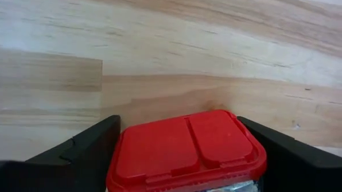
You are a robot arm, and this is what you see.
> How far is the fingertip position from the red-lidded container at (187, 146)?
0.034 m
